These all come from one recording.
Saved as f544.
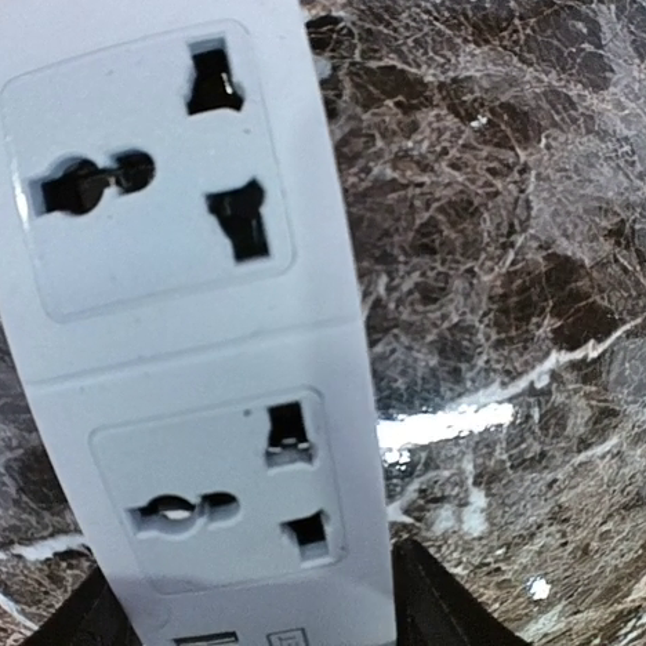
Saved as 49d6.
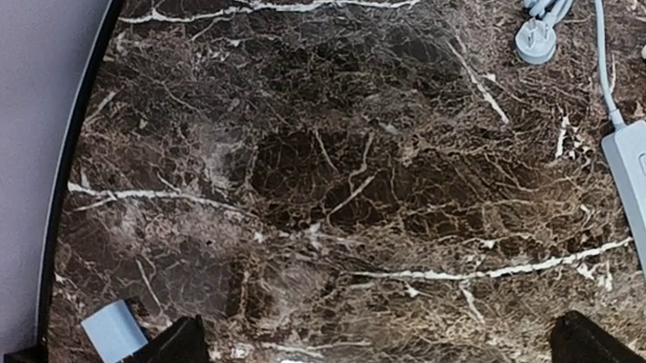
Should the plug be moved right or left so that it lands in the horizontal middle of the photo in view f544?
right
